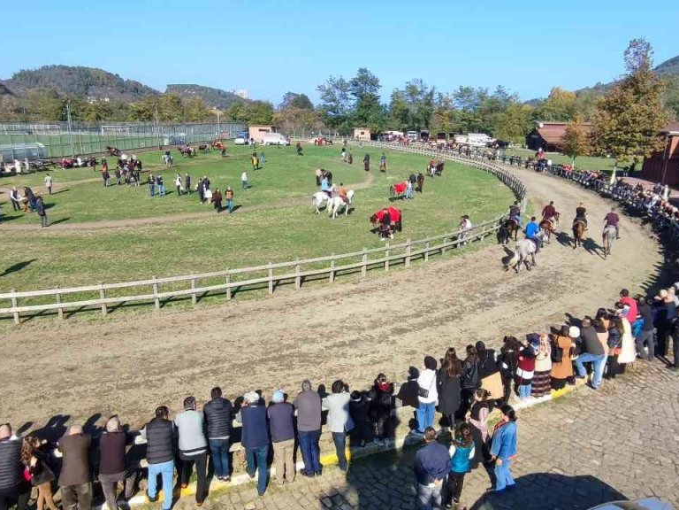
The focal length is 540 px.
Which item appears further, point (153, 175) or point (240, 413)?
point (153, 175)

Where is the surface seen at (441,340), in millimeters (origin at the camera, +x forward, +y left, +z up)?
(13619, -2548, -2148)

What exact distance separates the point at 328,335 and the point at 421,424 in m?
4.87

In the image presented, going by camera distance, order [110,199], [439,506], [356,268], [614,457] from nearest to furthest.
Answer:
[439,506], [614,457], [356,268], [110,199]

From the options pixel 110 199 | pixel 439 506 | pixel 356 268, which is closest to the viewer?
pixel 439 506

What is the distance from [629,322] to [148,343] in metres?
11.2

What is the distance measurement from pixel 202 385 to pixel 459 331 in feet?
22.2

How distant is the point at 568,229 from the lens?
26713 millimetres

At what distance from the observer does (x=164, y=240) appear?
904 inches

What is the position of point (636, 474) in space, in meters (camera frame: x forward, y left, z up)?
(8.59, -4.63, -3.43)

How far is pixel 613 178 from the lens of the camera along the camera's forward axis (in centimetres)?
4215

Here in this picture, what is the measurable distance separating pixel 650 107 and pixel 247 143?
46074mm

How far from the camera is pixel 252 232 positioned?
24.7 metres

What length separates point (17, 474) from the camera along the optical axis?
22.6 ft

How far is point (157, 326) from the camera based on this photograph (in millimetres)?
14015

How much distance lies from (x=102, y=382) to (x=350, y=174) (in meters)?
35.1

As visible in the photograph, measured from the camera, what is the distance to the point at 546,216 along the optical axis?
23.6 meters

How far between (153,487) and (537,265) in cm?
1640

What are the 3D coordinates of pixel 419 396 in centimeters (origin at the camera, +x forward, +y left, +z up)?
(907, -133, -237)

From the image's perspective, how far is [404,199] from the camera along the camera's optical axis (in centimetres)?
3366

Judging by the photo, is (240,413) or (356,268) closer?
(240,413)

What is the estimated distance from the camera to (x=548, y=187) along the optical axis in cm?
4132
